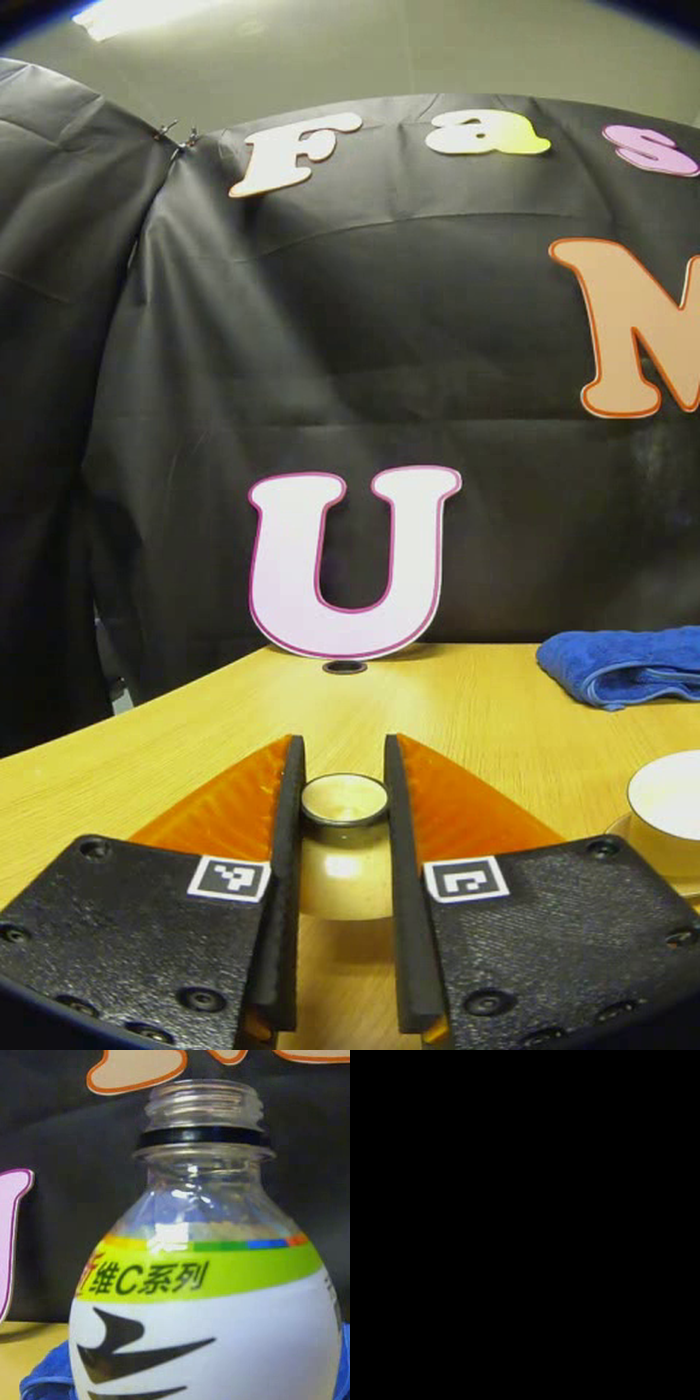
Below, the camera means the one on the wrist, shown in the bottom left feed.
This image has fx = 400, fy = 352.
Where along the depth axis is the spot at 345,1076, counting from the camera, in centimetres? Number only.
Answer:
37.5
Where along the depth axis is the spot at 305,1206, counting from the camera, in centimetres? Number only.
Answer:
42.0
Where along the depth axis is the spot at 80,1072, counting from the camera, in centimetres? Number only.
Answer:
49.7
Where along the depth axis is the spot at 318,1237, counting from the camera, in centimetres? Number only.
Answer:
42.1
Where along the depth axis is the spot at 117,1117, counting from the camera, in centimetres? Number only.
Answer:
48.9
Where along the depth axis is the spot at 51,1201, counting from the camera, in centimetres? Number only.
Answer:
55.7
